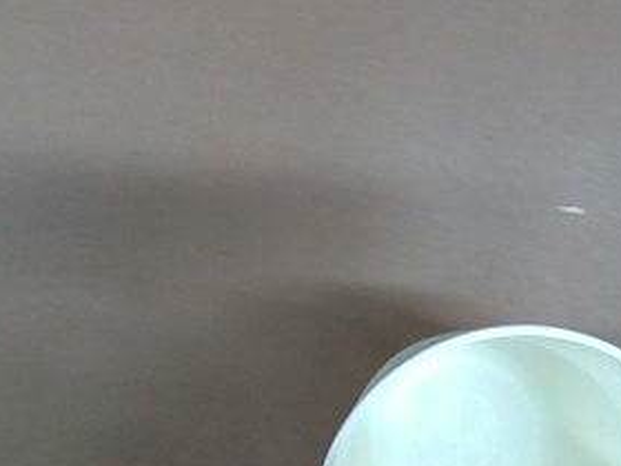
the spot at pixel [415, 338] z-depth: 25.4 centimeters
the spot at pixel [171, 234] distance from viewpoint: 26.1 centimeters
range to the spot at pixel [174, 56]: 26.0 centimeters
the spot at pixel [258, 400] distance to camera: 25.9 centimeters
